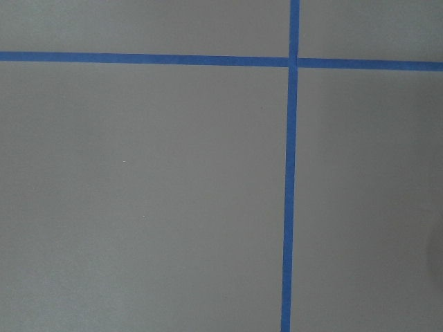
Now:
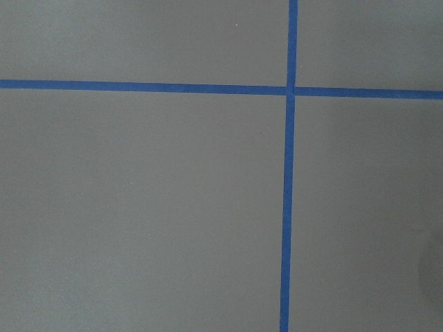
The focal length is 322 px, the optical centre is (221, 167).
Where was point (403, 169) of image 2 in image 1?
[411, 146]
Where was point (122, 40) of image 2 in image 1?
[111, 7]
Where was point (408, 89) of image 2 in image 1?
[419, 60]
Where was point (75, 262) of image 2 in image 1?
[65, 245]
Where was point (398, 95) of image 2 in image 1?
[407, 67]
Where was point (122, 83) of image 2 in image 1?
[111, 54]
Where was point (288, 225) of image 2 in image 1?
[290, 206]
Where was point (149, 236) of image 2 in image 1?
[142, 217]
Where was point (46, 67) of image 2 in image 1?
[29, 37]
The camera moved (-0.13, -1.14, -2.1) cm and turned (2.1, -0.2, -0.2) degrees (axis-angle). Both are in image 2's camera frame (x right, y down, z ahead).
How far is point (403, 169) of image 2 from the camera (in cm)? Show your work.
Same point in image 1: (411, 146)
Lens distortion: small
Corrected for the turn = (411, 146) rotated by (-2.1, 0.2, 0.2) degrees = (412, 158)
Disparity in y = 158 - 169 = -11 px
Pixels from centre = 158 - 167 = -9 px
Depth = (focal length · move down - pixels from centre · move ahead) / disparity = (322 · (-1.14) - (-9) · (-2.1)) / (-11) = (-367.08 - 18.9) / (-11) = -385.98 / (-11) = 35.1 cm
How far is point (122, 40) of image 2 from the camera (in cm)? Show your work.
Same point in image 1: (111, 7)
Lens distortion: small
Corrected for the turn = (111, 7) rotated by (-2.1, 0.2, 0.2) degrees = (115, 21)
Disparity in y = 21 - 40 = -19 px
Pixels from centre = 21 - 167 = -146 px
Depth = (focal length · move down - pixels from centre · move ahead) / disparity = (322 · (-1.14) - (-146) · (-2.1)) / (-19) = (-367.08 - 306.6) / (-19) = -673.68 / (-19) = 35.5 cm
